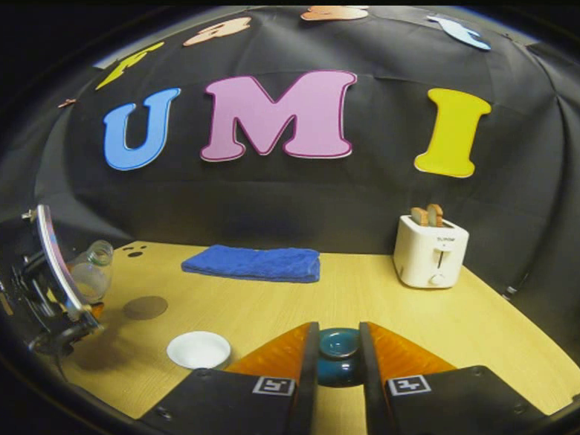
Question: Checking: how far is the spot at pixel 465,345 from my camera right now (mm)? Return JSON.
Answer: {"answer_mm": 189}

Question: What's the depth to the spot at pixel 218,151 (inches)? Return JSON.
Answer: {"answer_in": 21.1}

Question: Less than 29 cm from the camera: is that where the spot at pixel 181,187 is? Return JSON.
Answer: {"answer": false}

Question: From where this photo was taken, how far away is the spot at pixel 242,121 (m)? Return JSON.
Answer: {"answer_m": 0.491}

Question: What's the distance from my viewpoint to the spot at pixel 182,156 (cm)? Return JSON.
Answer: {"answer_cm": 56.2}

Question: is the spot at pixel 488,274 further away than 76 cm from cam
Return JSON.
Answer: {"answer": false}

